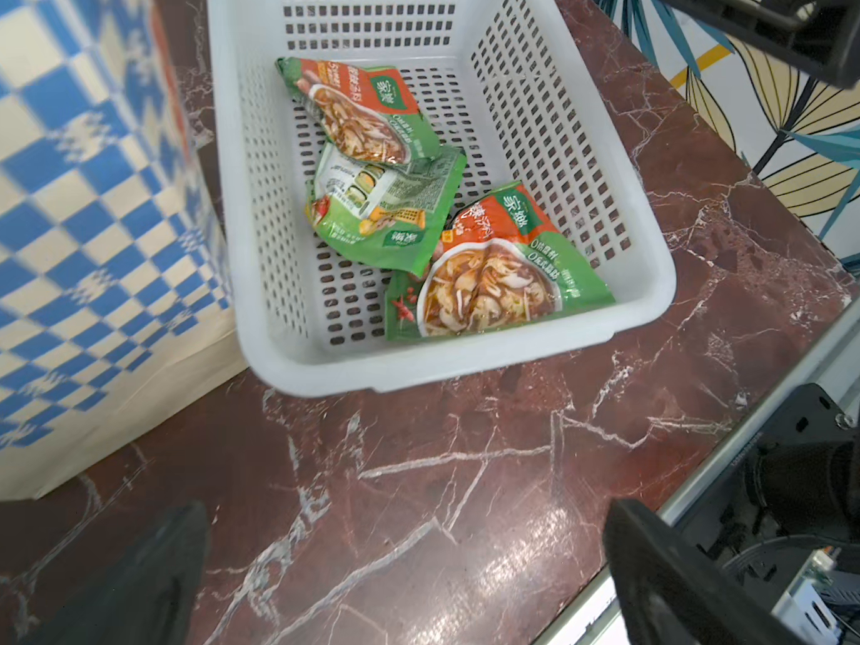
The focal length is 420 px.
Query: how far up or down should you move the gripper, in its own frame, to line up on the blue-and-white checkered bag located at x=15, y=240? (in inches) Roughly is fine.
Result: Up: 2 inches.
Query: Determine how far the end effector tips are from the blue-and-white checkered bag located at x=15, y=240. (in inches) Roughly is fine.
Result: 5 inches.
